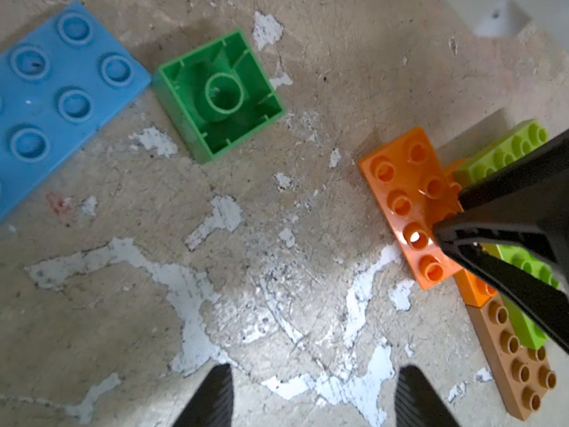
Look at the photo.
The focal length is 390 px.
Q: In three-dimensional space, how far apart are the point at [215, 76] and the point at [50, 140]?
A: About 5.2 cm.
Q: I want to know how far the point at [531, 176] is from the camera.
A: About 13.3 cm.
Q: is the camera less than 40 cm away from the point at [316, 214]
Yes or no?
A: Yes.
